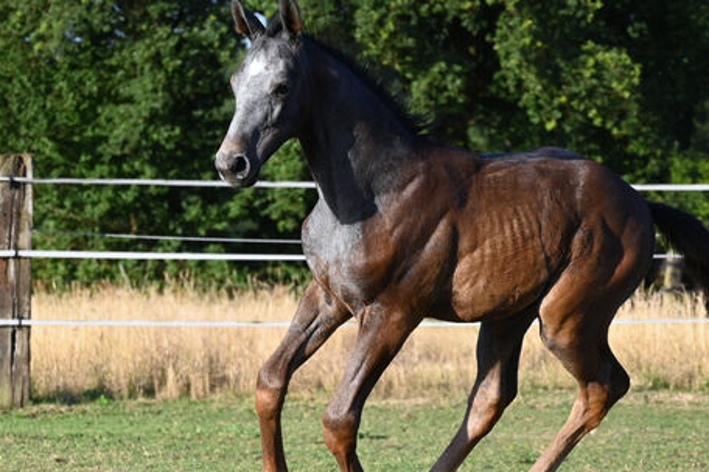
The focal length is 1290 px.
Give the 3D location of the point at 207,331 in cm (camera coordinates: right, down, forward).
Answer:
(-137, 89, 1201)

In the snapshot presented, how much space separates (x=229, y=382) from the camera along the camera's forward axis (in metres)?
11.6

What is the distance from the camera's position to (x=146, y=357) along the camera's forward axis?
1155 cm

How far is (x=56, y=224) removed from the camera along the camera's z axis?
23.6 meters

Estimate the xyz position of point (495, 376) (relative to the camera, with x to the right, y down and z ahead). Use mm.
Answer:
(575, 575, 5257)

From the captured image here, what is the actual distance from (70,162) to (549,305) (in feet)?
66.2

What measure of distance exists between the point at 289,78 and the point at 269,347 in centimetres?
754

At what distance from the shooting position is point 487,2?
19530 millimetres

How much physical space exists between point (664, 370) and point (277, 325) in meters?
3.77

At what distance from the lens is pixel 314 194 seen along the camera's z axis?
2308 centimetres

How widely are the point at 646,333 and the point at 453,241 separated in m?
7.83

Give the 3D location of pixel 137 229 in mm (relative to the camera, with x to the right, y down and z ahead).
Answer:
(-3997, -128, 23805)

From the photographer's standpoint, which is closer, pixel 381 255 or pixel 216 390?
pixel 381 255

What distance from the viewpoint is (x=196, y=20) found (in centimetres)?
2256

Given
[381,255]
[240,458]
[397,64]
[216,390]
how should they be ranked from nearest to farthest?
[381,255]
[240,458]
[216,390]
[397,64]

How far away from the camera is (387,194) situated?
483 centimetres

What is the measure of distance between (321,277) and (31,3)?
62.3 ft

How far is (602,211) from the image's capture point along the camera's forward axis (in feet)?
17.0

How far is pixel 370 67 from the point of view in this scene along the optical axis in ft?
17.0

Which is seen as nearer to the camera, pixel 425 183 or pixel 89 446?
pixel 425 183

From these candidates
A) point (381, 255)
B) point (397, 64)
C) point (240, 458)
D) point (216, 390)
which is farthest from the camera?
point (397, 64)

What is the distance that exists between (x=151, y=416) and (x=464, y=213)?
19.4 feet

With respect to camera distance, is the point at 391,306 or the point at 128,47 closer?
the point at 391,306
